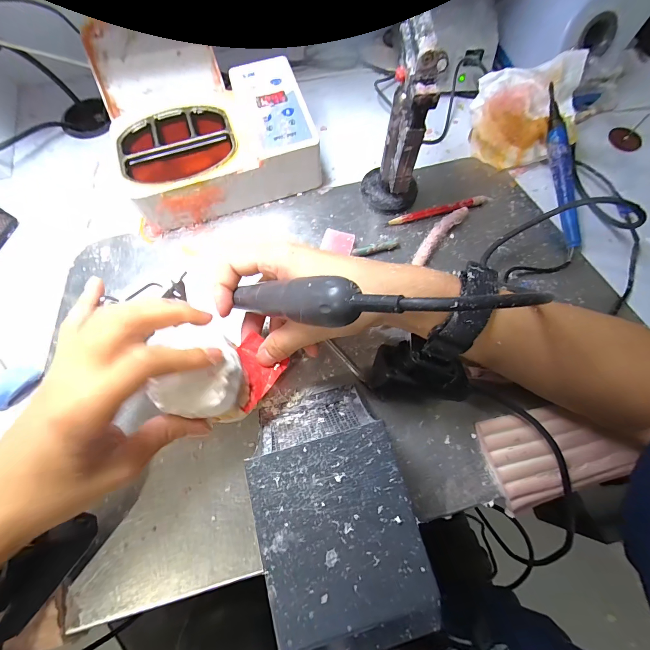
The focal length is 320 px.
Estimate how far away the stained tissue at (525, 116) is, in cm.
34.5
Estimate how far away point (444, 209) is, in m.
0.34
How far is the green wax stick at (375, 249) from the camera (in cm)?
31.9
